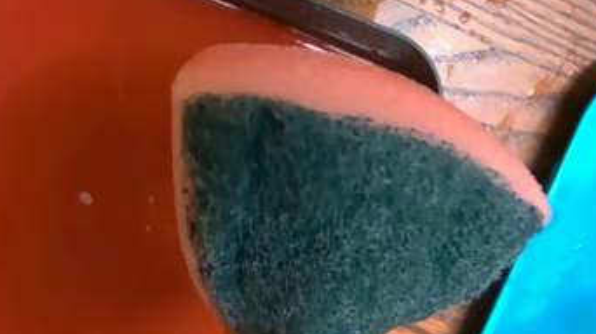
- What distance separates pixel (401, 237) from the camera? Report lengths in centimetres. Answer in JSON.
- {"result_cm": 7.7}
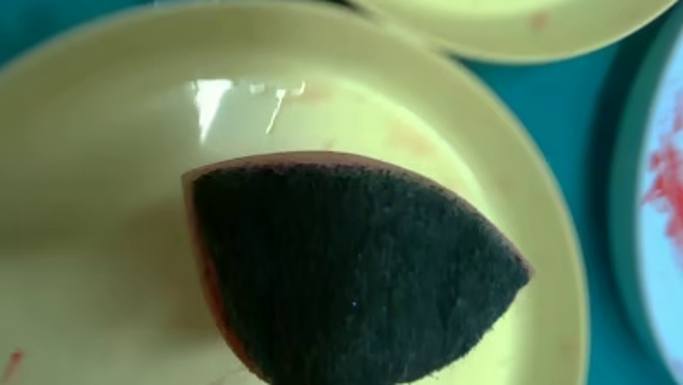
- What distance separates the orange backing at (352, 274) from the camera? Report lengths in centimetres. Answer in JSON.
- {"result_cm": 7.1}
